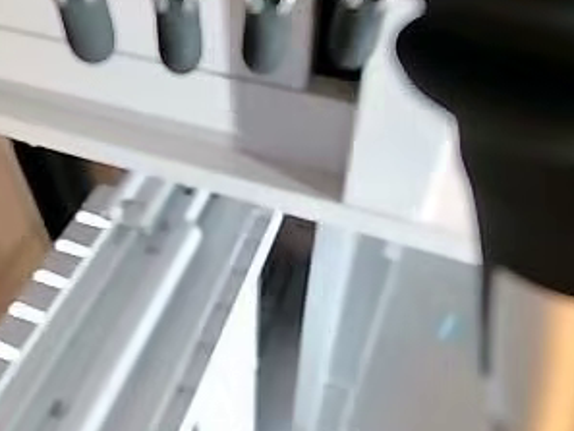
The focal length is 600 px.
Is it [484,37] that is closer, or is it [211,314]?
[484,37]

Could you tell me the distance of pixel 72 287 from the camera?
402 mm

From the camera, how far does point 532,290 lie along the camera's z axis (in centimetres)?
7.7

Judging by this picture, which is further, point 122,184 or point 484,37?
point 122,184

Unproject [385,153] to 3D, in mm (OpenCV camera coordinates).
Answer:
(45, -28, 287)

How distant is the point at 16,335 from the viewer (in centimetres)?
37.4

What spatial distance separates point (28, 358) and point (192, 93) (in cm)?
19.1

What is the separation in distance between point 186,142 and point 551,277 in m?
0.328

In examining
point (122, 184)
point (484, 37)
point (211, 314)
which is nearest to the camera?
point (484, 37)

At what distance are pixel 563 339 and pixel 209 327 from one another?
1.001 feet

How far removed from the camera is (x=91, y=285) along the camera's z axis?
1.314ft

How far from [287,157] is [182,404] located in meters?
0.156

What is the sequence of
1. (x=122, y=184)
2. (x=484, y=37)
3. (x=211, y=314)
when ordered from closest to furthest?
(x=484, y=37), (x=211, y=314), (x=122, y=184)

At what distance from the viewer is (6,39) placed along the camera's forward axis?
393 millimetres

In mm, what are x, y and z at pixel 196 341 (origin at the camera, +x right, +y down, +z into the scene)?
(-55, 76, 361)

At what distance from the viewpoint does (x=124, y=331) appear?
1.199 ft

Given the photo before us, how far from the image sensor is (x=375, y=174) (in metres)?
0.300

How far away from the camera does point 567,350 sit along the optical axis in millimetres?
79

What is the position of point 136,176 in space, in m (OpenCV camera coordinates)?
(-0.120, -0.030, 0.474)

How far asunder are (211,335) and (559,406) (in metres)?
0.293

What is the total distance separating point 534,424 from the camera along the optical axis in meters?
0.091

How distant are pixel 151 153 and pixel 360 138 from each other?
149mm
